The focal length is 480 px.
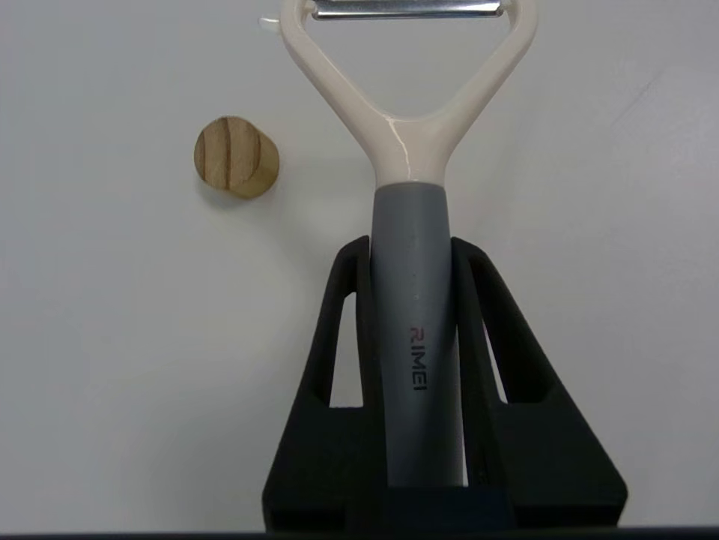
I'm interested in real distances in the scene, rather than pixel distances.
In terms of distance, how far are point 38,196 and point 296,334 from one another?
0.161 meters

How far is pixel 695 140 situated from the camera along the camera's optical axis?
188mm

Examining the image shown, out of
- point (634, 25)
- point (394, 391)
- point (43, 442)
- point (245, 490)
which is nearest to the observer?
point (394, 391)

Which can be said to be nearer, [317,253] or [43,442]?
[317,253]

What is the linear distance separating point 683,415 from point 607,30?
0.527ft

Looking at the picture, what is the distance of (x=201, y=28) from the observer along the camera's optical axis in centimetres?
24.4

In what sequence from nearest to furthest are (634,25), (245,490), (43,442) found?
(634,25)
(245,490)
(43,442)

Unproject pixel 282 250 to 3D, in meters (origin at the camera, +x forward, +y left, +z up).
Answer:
(0.228, 0.036, 0.009)

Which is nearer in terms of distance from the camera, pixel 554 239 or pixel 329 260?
pixel 554 239

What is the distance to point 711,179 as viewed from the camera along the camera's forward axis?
0.186 metres

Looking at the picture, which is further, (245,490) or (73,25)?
(73,25)

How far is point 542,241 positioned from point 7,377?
0.278 metres

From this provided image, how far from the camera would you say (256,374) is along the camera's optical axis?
0.227 m

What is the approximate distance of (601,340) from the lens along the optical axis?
193 mm

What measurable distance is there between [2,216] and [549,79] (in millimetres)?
285

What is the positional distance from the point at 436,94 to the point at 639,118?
0.085 meters

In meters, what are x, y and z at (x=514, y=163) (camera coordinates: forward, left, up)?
(0.205, -0.066, 0.046)

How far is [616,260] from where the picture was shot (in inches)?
7.60

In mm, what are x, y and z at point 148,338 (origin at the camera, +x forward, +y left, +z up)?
(242, 104, -34)

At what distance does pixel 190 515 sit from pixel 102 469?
0.052 m

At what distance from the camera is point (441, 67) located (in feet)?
0.703

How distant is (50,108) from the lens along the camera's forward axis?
0.263 metres

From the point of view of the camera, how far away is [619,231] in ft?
0.634
